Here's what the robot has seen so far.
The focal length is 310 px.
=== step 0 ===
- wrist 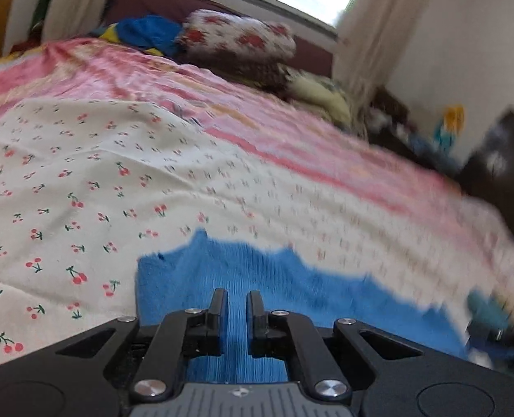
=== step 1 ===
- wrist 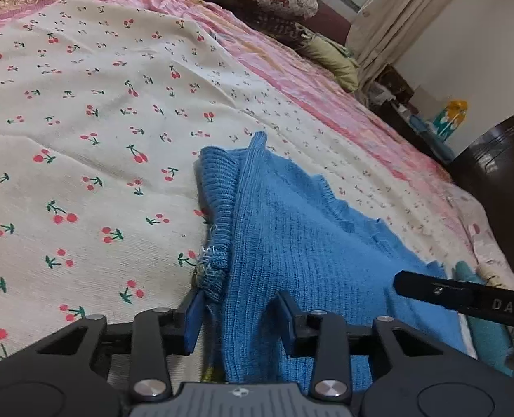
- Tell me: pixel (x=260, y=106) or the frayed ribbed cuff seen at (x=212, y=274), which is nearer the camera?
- The frayed ribbed cuff seen at (x=212, y=274).
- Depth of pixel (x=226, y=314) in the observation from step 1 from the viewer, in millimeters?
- 142 mm.
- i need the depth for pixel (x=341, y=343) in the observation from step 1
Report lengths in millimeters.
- 80 mm.
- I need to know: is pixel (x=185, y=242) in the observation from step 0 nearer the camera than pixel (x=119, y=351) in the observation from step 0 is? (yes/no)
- No.
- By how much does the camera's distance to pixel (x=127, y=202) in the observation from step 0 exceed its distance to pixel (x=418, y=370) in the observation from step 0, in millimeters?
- 238 mm.
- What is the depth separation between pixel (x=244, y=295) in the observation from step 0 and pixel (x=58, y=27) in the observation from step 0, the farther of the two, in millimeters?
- 1193 mm.
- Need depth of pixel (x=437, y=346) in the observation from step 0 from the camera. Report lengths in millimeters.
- 284 mm.
